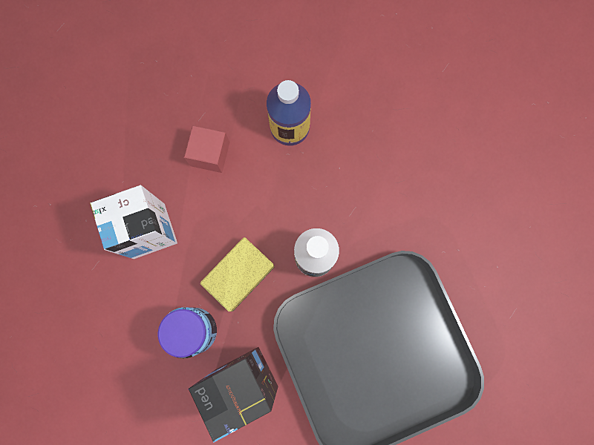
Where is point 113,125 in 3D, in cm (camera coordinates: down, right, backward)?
(-16.3, -30.9, -89.1)

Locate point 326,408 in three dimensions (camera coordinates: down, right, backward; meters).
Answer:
(0.286, 0.045, -0.812)

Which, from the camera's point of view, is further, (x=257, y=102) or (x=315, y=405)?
(x=257, y=102)

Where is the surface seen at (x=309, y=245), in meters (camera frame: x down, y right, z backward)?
(0.032, 0.018, -0.716)

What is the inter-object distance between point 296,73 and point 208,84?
0.500 feet

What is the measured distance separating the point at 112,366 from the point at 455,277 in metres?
0.560

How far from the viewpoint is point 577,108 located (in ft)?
2.929

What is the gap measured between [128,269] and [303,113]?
0.374 metres

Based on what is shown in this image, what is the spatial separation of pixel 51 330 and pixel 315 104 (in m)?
0.564

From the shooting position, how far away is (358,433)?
0.805 meters

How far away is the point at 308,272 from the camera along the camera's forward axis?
0.774 metres

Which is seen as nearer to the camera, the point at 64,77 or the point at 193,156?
the point at 193,156

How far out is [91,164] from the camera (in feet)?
2.888

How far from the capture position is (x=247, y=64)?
90.9 cm

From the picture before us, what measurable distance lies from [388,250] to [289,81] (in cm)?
31.1

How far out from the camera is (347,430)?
31.73 inches

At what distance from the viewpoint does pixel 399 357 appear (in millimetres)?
824

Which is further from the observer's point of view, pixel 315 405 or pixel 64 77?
pixel 64 77

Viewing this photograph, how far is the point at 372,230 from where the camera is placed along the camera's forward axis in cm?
86.0

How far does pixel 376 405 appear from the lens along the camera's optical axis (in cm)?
81.2

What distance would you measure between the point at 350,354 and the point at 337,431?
115mm
